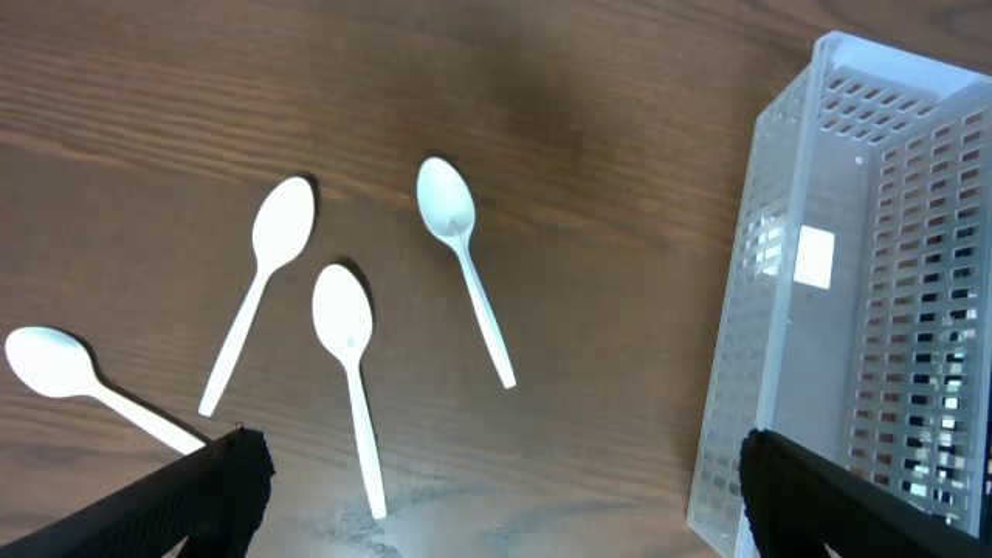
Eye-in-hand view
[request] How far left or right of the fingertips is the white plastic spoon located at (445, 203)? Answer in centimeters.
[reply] left 3.9
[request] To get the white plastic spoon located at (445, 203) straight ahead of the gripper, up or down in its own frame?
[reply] down
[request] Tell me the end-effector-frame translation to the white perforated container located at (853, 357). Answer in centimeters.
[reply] right 26.4, then down 14.3, then forward 24.0
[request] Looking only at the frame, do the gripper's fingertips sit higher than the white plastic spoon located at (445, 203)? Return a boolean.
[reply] False
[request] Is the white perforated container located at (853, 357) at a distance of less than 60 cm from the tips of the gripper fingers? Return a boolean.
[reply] True
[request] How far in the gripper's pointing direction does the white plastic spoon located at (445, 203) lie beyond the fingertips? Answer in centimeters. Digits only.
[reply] 27.5
